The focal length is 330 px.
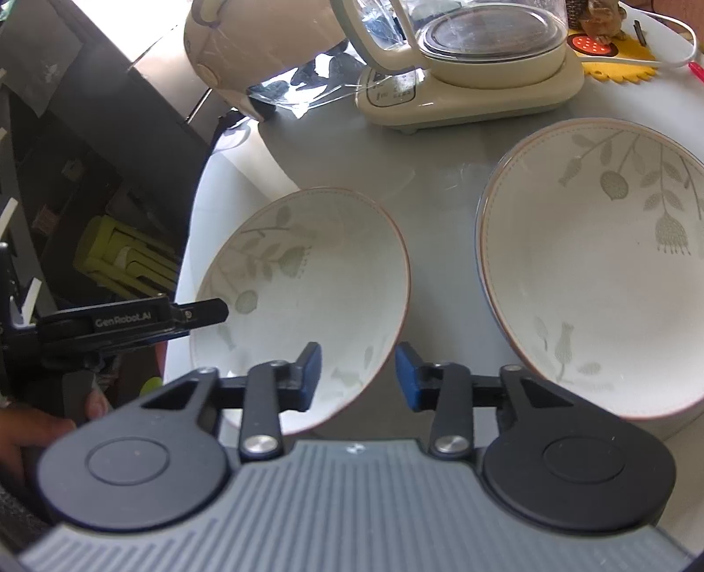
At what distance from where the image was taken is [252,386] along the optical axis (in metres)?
0.080

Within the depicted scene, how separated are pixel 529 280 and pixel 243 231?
0.783 feet

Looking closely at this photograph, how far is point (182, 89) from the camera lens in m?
1.006

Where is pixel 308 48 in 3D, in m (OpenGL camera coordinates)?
(-0.054, 0.252, -0.303)

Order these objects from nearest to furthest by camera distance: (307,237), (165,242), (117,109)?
(307,237), (117,109), (165,242)

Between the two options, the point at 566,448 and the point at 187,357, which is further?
the point at 187,357

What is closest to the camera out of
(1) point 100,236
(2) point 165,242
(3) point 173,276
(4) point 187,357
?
(4) point 187,357

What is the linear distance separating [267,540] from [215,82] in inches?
17.87

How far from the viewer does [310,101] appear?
41.8 centimetres

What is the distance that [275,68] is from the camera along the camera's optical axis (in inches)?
12.54

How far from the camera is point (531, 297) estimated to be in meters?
0.159

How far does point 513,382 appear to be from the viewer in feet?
0.255

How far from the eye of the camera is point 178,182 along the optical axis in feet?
4.360

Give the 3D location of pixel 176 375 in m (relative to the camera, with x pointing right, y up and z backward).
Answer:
(-0.203, -0.118, -0.317)

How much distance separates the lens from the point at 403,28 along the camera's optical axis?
0.236 m

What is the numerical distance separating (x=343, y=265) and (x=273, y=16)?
0.285m

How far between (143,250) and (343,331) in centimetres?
140.8

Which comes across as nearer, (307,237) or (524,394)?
(524,394)

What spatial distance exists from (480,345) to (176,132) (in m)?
1.320

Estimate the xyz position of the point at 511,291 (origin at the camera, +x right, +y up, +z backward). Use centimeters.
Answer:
(8.2, -1.1, -15.9)

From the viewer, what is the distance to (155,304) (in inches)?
7.21

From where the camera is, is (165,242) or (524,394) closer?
(524,394)

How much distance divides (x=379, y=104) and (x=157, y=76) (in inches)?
44.04
